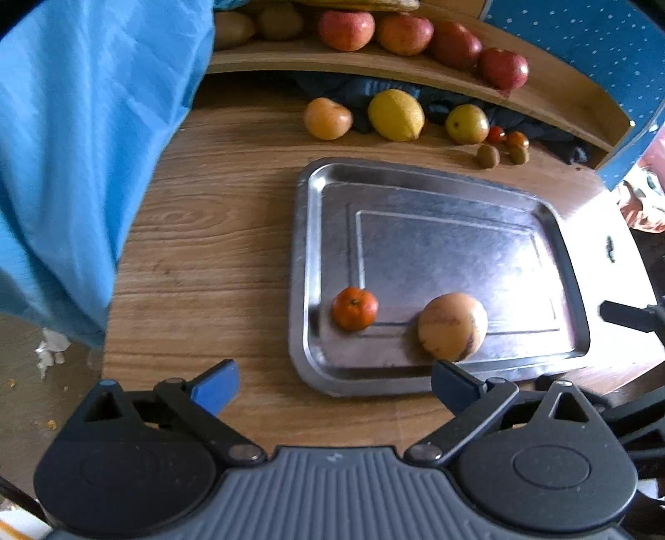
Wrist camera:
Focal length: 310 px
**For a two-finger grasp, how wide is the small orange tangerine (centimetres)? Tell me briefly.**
It's about 3.1 cm across.

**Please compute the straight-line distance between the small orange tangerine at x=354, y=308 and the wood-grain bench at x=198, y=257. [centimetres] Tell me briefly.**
Looks like 12.7 cm.

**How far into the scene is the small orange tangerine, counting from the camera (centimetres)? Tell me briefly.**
About 20.2 cm from the camera.

